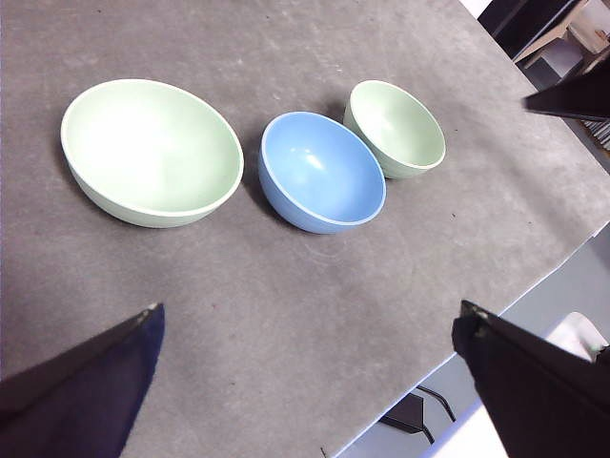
Prompt: how far do the fingers have to go forward to get to the blue bowl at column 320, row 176
Response: roughly 14.2 inches

